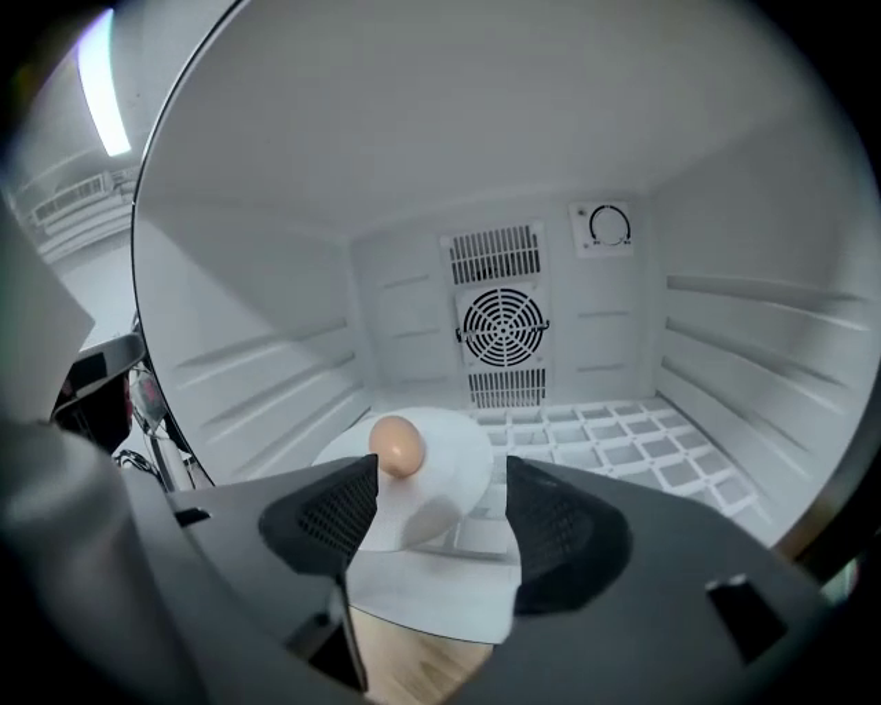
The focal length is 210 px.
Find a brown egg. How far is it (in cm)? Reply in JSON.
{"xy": [397, 448], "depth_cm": 13.9}
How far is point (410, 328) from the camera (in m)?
0.236
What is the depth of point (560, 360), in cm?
20.5
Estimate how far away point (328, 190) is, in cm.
12.2
